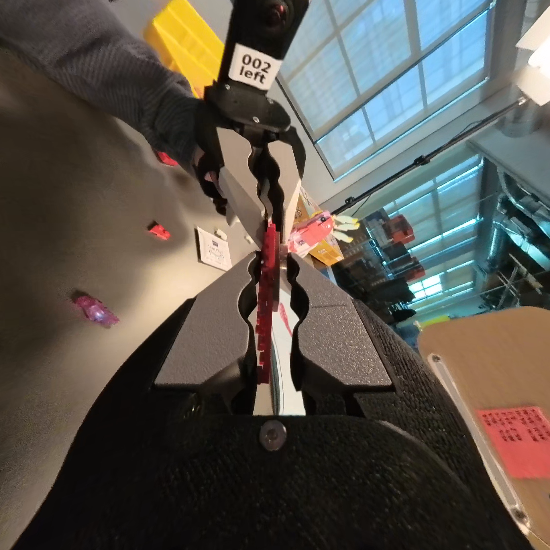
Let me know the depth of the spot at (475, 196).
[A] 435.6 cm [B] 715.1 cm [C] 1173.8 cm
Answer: [A] 435.6 cm
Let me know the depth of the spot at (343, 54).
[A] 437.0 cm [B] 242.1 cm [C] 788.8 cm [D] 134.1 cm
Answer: [B] 242.1 cm
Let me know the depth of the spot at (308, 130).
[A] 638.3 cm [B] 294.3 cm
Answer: [B] 294.3 cm
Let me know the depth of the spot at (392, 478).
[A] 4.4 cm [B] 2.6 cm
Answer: [A] 4.4 cm
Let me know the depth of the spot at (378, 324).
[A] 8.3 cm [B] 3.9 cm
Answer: [A] 8.3 cm
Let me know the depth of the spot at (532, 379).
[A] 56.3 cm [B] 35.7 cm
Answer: [B] 35.7 cm
